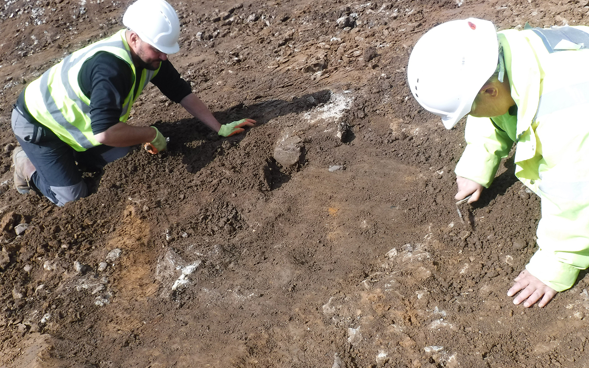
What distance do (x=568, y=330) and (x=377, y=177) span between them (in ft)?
5.37

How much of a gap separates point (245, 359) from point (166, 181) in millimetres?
1916

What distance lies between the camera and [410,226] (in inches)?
121

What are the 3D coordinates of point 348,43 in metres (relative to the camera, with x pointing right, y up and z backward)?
(0.62, 1.61, -5.01)

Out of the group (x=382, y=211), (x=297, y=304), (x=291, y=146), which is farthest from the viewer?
(x=291, y=146)

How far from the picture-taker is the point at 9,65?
6.17 m

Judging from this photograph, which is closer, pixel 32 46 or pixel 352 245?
pixel 352 245

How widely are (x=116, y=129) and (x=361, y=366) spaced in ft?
8.23

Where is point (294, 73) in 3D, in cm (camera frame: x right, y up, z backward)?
(0, 122, -484)

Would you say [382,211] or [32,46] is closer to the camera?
[382,211]

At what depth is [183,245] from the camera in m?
3.29

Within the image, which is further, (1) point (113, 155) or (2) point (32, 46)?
(2) point (32, 46)

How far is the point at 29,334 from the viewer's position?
2.80 metres

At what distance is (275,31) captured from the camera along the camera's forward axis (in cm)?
561

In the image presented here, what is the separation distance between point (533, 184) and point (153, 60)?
9.26 feet

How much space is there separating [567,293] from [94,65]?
3464 mm

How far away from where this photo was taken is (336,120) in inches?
158

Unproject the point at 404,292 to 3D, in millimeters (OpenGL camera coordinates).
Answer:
(655, -647, -2628)

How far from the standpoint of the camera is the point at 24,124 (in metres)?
3.82

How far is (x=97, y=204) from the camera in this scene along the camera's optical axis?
3700 millimetres

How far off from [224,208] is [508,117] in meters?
2.16

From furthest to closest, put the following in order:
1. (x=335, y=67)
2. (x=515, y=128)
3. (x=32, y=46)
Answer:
(x=32, y=46)
(x=335, y=67)
(x=515, y=128)

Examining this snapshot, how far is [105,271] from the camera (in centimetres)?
318
